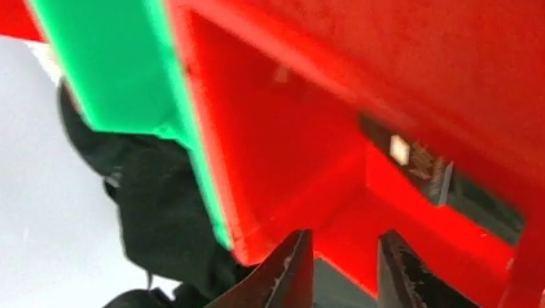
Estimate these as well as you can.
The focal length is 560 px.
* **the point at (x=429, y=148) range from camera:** 4.3 in.
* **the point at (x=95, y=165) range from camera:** 18.3 in.
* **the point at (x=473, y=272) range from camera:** 9.6 in.
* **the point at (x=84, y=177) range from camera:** 30.8 in.
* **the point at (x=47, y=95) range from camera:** 30.0 in.
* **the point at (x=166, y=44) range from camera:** 6.7 in.
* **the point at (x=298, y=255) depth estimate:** 4.9 in.
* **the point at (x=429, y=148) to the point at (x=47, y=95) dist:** 28.7 in.
